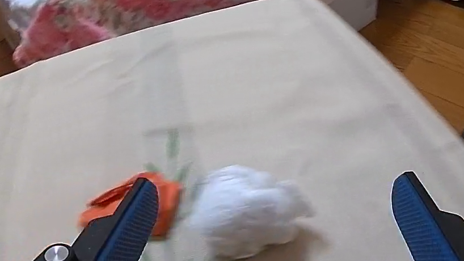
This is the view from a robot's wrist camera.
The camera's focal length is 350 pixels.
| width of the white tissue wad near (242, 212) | 4.7 centimetres |
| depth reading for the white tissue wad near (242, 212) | 13.8 centimetres |
